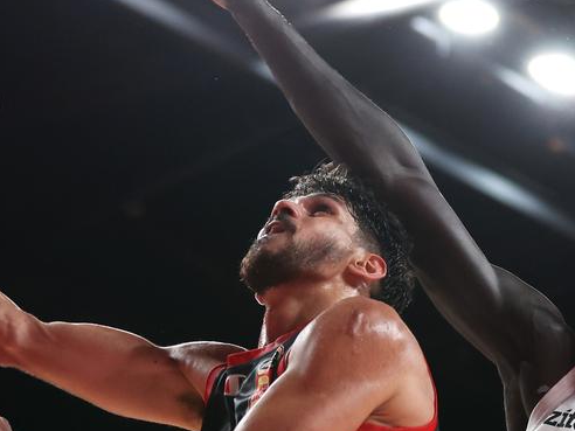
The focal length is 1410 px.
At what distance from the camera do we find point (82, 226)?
10.4 m

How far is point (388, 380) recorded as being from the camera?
9.15 ft

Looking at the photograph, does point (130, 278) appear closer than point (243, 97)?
No

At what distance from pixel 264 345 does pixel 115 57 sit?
18.6ft

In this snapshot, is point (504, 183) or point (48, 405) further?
point (48, 405)

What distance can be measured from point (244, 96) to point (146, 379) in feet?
18.5

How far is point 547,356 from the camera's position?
3.36m

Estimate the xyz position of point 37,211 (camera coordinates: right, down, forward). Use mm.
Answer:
(-1789, -24, 10169)

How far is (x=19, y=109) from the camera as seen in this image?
359 inches

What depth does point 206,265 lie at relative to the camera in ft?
37.2

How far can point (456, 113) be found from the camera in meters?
9.25

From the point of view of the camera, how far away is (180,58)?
8697mm

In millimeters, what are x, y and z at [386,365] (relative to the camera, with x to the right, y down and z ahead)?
(196, 296, 2787)

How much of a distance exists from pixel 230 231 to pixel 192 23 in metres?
3.03

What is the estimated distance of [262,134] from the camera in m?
9.44

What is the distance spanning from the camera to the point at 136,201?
33.5 feet

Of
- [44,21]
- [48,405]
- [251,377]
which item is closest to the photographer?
[251,377]

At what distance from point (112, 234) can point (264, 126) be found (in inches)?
82.7

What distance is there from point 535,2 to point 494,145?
5.87 ft

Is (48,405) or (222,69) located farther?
(48,405)

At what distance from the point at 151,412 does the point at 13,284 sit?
730 cm

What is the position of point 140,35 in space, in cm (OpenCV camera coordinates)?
(-88, -108, 856)

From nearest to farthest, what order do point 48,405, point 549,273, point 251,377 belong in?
point 251,377
point 549,273
point 48,405
